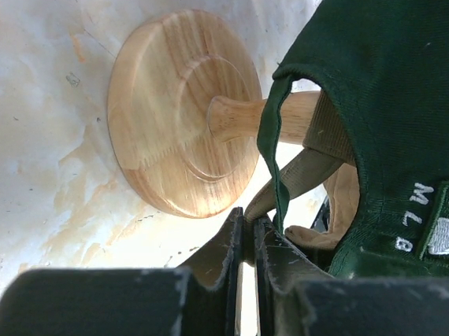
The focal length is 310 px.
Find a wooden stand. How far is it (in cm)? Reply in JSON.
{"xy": [161, 115], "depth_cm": 19.1}
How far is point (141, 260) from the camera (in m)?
0.217
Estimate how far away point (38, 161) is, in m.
0.156
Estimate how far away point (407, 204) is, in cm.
12.5
